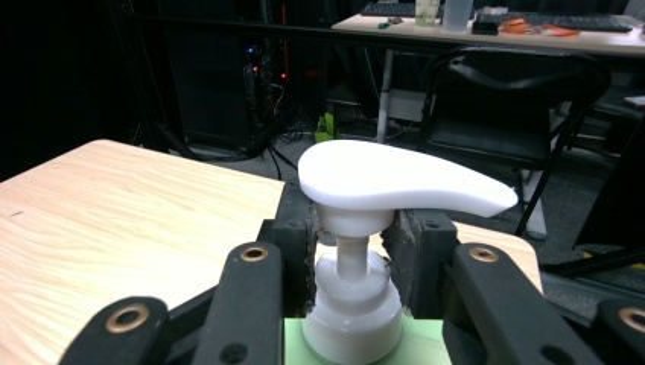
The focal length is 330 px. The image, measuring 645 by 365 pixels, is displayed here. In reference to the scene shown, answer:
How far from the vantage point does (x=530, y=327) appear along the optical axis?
5.1 centimetres

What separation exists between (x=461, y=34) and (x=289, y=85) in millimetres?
1294

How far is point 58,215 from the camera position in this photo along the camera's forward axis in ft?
1.570

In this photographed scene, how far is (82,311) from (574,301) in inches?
52.91

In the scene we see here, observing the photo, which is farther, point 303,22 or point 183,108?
point 303,22

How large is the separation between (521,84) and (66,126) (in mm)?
1690

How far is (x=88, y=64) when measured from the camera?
4.598ft

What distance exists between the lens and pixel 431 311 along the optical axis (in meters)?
0.082

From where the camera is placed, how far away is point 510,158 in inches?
42.29

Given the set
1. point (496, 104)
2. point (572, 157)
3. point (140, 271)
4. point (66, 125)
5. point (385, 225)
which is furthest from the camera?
point (572, 157)

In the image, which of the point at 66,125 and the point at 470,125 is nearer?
the point at 470,125

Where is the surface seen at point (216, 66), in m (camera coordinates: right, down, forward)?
(-0.498, -0.550, 1.564)

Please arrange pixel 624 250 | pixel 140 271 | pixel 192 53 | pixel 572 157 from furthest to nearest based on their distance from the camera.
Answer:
pixel 572 157 > pixel 192 53 > pixel 624 250 > pixel 140 271

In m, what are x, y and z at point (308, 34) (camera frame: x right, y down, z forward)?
(-0.043, -0.461, 1.028)

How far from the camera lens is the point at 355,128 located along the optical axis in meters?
2.151

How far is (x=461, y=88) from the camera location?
104.1 cm

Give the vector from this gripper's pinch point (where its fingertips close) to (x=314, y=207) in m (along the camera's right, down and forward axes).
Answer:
(-0.011, 0.000, -0.023)

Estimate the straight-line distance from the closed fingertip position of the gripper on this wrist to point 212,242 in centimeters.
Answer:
36.0

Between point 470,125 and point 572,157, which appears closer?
point 470,125

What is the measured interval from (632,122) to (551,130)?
433 mm

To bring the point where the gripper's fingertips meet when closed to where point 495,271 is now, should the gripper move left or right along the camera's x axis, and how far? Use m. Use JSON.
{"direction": "right", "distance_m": 0.026}

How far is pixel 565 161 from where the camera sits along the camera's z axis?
185.4 cm

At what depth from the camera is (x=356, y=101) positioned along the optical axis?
2.137 m

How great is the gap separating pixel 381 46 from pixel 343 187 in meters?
0.997

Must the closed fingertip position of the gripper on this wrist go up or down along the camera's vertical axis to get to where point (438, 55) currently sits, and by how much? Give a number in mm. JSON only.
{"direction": "up", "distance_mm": 365}

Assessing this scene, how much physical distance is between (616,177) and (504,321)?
4.185 ft

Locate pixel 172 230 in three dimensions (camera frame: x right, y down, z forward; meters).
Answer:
(-0.203, 0.066, 0.449)
